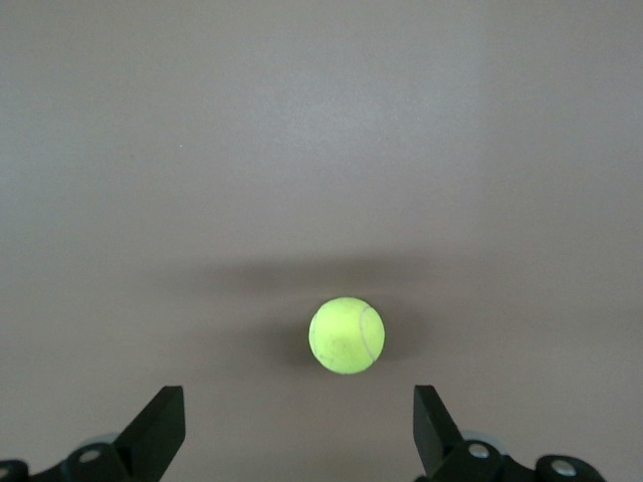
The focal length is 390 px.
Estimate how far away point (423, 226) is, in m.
0.351
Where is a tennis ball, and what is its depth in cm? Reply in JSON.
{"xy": [347, 328], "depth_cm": 31.8}
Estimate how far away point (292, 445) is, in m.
0.385
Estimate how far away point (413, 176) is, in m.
0.344
